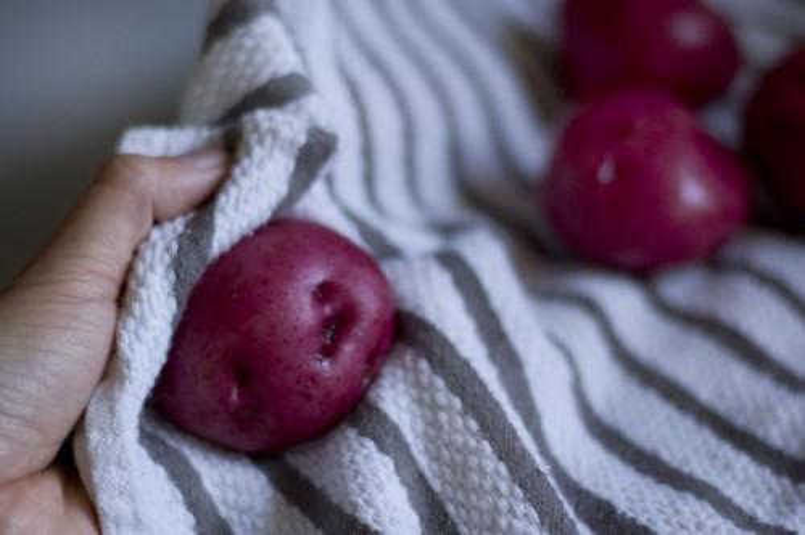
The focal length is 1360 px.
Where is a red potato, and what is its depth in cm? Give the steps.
Position in the image: (279, 340)
Endpoints: (189, 431), (366, 253)
Apparent span = sqrt((366 - 189)**2 + (431 - 253)**2) = 251 px
True span ~ 6.3 cm
Depth = focal length * true span / apparent span = 1360 * 6.3 / 251 = 34.1 cm
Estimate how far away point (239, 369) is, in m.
0.340
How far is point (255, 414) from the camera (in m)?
0.341
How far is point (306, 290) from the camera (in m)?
0.345
